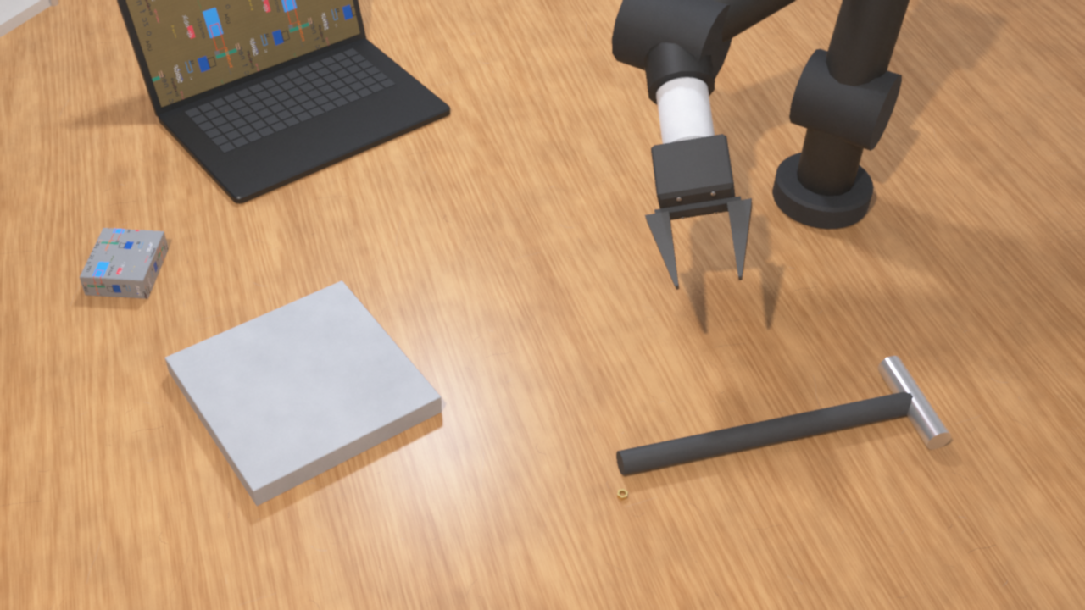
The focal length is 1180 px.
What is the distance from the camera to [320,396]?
1.214 metres

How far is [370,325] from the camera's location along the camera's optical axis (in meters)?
1.288

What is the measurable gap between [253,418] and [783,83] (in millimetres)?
919

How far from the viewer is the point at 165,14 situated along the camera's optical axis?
5.008 ft

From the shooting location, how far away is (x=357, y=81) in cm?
163.9

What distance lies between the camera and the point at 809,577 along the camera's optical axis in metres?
1.108

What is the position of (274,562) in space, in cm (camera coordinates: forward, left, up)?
(110.1, 25.1, -24.1)

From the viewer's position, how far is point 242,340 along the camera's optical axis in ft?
4.155

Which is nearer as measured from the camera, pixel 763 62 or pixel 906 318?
pixel 906 318

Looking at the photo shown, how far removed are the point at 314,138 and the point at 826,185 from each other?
0.660 metres

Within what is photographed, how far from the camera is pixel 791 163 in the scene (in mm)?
1501

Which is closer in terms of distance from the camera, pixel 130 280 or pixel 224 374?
pixel 224 374

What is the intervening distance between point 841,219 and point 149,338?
82.8 centimetres

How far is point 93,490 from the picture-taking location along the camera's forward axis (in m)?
1.153

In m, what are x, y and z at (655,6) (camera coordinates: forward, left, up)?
(1.223, -0.117, 0.310)

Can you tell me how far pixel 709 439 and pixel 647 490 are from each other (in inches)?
3.25

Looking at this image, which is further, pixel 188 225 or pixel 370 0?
pixel 370 0
